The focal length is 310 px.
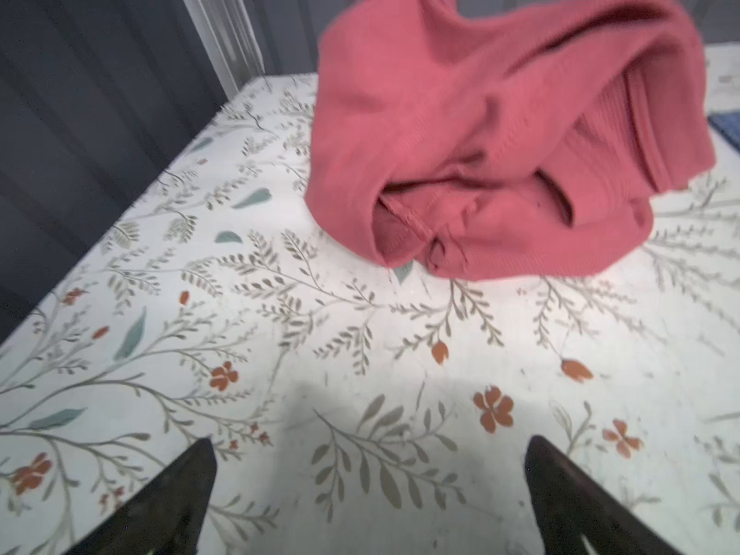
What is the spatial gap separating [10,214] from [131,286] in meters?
0.110

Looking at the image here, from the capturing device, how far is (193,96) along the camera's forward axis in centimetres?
36.2

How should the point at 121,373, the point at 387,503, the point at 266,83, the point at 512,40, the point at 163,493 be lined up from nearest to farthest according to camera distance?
the point at 163,493 < the point at 387,503 < the point at 512,40 < the point at 121,373 < the point at 266,83

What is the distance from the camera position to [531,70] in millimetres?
119

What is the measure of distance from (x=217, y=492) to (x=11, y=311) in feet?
0.746

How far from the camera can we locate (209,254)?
0.690 ft

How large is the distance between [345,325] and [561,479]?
0.108 metres

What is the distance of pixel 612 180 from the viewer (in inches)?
5.40

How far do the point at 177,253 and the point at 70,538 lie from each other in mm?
147

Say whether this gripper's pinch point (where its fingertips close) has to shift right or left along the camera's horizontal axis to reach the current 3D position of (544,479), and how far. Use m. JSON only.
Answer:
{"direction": "right", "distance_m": 0.048}

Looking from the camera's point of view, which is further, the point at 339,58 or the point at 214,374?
the point at 339,58

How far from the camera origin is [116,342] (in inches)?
7.02

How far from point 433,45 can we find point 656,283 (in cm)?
16.0

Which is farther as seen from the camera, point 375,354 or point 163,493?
point 375,354

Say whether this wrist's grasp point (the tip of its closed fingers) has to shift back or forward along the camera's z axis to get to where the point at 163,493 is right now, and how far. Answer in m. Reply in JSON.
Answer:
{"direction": "back", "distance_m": 0.021}

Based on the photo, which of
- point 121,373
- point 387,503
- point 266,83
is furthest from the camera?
point 266,83

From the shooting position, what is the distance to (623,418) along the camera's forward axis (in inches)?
4.76

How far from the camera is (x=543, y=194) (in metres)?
0.154

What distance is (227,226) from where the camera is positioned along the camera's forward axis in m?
0.225

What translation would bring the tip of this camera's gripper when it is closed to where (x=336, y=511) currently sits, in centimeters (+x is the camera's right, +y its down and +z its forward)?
(-1.2, 3.1, 2.3)

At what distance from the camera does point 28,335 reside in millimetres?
191

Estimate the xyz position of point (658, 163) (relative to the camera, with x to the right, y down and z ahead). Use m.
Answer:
(0.124, -0.046, 0.134)

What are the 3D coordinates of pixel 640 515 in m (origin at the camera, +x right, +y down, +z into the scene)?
(0.090, 0.074, 0.104)

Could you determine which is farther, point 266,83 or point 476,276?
point 266,83

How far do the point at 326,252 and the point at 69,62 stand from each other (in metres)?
0.262

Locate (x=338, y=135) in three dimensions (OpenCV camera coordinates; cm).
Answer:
(-1.8, -7.6, 17.8)

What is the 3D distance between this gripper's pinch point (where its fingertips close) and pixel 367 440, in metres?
0.038
